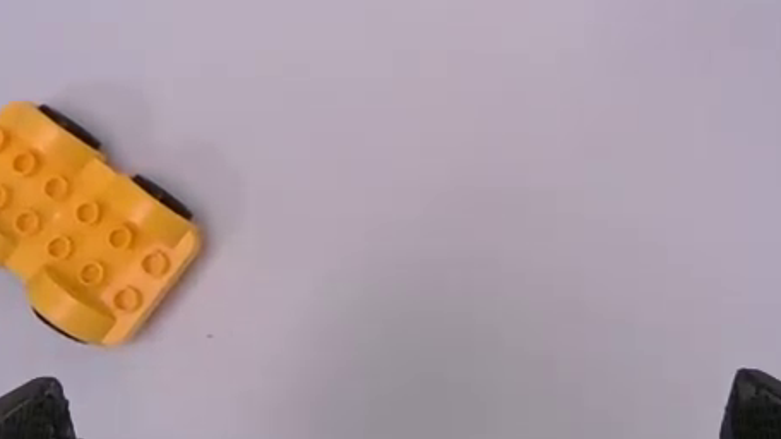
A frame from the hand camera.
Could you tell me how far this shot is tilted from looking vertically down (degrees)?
8
